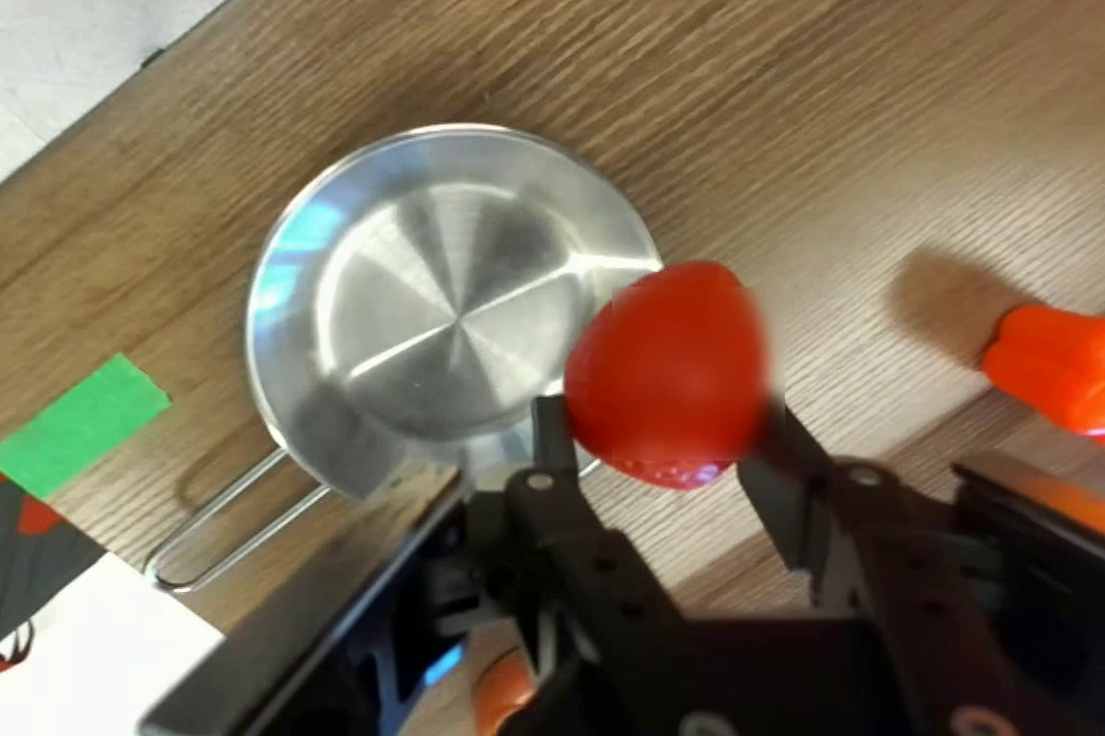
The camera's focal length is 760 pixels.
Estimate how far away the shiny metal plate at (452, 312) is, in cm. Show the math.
Actual size ≈ 13.3 cm
Opposite edges: (310, 473), (541, 140)
Size in the image = √((541 - 310)² + (473 - 140)²) = 405 px
Distance = focal length × actual size / size in the image = 760 × 13.3 / 405 = 25.0 cm
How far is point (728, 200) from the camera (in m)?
0.268
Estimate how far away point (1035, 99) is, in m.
0.275
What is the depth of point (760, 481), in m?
0.162
